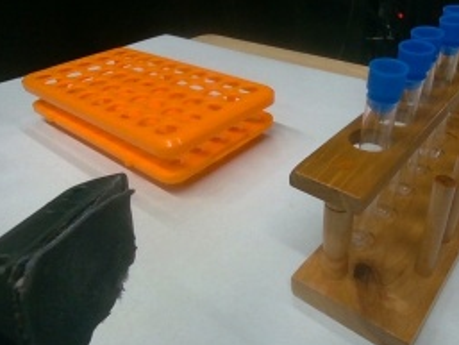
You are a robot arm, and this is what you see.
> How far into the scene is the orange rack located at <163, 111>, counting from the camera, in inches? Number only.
12.4
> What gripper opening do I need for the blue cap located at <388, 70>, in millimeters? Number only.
14
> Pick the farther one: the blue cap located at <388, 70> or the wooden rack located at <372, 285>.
wooden rack
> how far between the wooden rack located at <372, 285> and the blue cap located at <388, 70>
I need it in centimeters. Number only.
10.9
